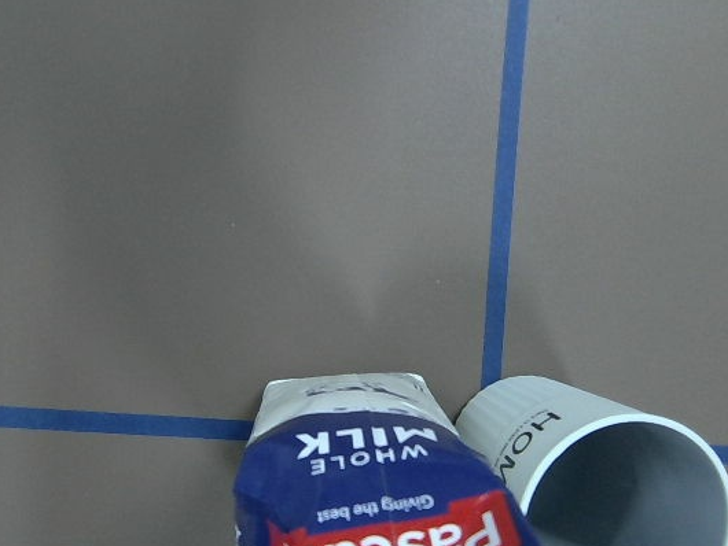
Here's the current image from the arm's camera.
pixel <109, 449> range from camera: 30cm
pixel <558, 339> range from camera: 32cm
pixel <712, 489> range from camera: 24cm
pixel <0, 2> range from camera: 29cm
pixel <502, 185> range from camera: 32cm
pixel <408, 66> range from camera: 31cm
